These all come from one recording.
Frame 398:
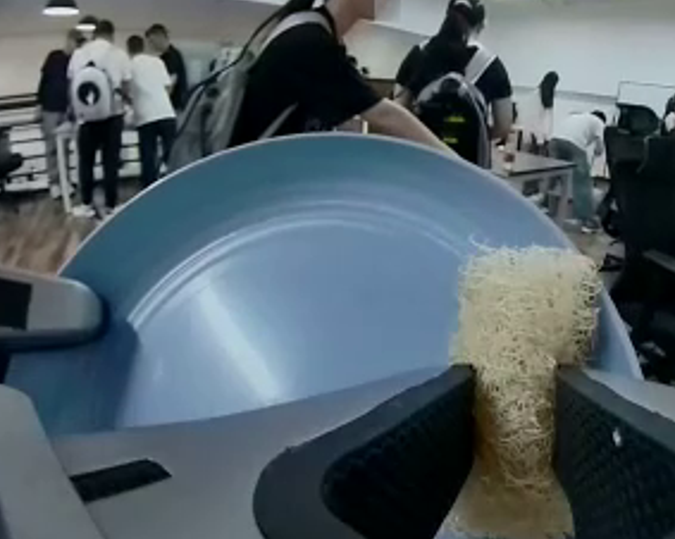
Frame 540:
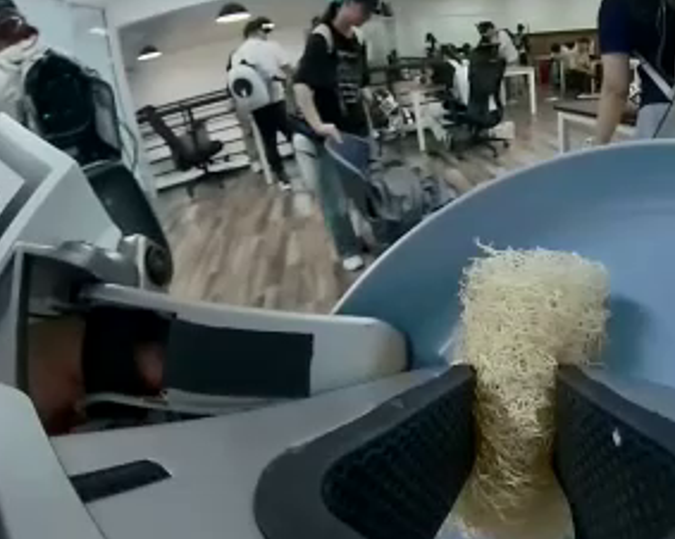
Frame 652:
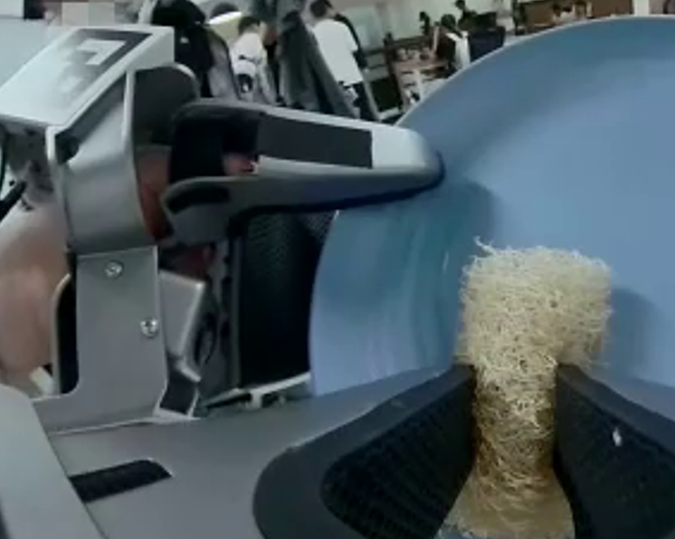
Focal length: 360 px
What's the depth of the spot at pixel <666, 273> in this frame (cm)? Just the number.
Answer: 8.7
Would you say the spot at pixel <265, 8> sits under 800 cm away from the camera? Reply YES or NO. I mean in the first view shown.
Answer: YES
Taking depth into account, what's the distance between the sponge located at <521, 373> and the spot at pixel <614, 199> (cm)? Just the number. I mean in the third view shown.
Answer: 6.8
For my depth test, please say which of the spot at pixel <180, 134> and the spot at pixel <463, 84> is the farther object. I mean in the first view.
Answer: spot at pixel <463, 84>
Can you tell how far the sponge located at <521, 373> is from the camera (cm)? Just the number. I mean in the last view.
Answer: 9.0
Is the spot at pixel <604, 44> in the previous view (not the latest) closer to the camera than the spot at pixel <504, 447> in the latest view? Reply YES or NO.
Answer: NO
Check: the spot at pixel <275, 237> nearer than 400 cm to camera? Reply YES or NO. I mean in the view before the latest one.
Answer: YES
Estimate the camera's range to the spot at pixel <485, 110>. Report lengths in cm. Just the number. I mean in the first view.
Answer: 116.2
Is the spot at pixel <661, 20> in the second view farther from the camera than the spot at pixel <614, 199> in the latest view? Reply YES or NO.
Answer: YES
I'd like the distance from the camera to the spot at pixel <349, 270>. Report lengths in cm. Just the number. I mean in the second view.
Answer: 225.7
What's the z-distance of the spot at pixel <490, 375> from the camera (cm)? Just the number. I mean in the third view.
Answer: 9.4
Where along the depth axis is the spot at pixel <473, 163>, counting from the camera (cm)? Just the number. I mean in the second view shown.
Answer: 326.2
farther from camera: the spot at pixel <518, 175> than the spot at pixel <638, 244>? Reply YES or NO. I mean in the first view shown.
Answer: YES
